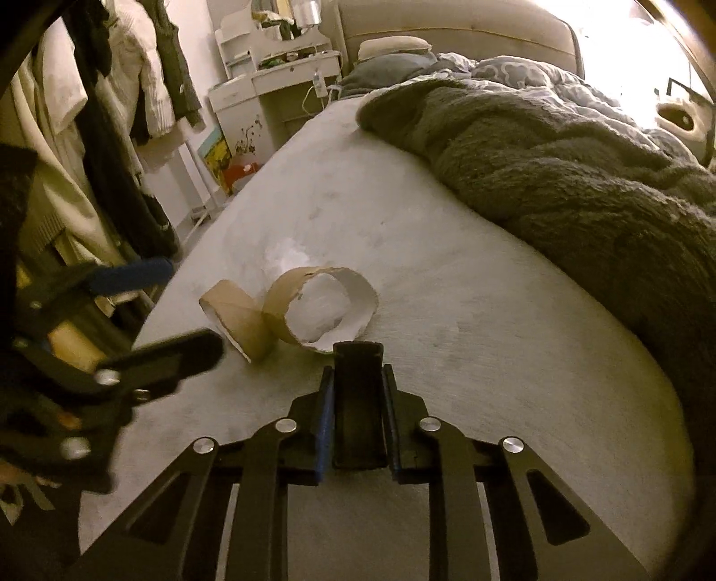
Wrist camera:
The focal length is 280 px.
Question: Range to the black tray at (360, 402)?
Answer: Around 4.0 inches

Question: Give the depth of the surface at (377, 525) relative to the camera.
Answer: Around 3.3 inches

Question: which is deeper the surface at (434, 144) or the surface at (372, 88)
Answer: The surface at (372, 88)

Question: Is the surface at (266, 109) less than 21 inches out from the lens? Reply YES or NO.
Answer: NO

